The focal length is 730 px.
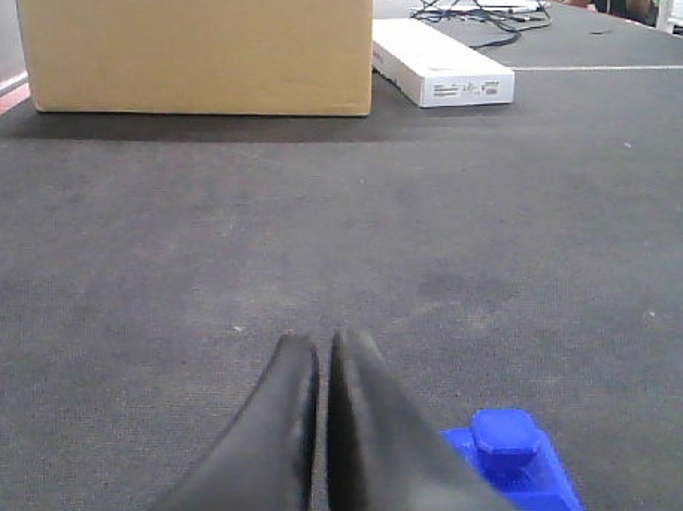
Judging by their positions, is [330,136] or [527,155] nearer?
[527,155]

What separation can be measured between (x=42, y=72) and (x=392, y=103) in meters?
0.478

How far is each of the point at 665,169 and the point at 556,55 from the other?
70.2 cm

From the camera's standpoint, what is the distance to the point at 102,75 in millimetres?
948

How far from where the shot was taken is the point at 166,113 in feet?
3.216

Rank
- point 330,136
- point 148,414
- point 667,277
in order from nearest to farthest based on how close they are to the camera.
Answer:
point 148,414, point 667,277, point 330,136

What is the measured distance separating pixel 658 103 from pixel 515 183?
1.447 feet

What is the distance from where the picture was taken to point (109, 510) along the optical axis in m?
0.343

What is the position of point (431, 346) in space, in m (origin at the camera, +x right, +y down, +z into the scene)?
(0.056, 0.057, 0.468)

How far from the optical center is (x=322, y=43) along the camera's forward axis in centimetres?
93.2

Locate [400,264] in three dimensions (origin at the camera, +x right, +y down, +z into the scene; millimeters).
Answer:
(46, 7, 573)

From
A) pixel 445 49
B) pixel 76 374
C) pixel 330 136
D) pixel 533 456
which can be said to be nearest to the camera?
pixel 533 456

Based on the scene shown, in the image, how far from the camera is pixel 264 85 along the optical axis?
95.6 centimetres

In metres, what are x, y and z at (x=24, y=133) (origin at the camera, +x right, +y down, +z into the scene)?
(-0.390, -0.151, 0.898)

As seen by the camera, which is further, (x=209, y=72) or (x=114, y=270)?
(x=209, y=72)

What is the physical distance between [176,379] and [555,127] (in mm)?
671

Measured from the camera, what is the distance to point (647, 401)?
0.420m

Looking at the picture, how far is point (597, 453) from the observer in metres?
0.382

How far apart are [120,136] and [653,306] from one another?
25.04 inches

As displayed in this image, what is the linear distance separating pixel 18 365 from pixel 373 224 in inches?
12.28

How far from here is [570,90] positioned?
1136 millimetres

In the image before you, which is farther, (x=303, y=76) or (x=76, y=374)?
(x=303, y=76)

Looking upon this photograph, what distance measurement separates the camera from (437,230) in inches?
24.88
